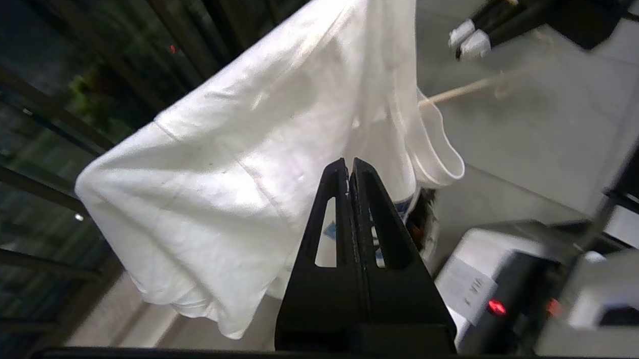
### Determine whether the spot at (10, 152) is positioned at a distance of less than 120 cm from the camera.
yes

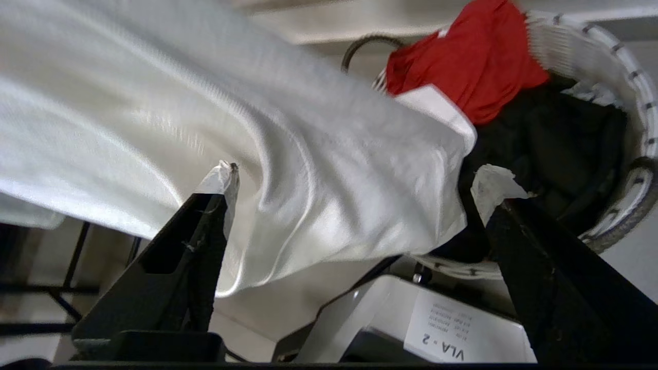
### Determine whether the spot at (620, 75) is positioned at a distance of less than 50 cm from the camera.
yes

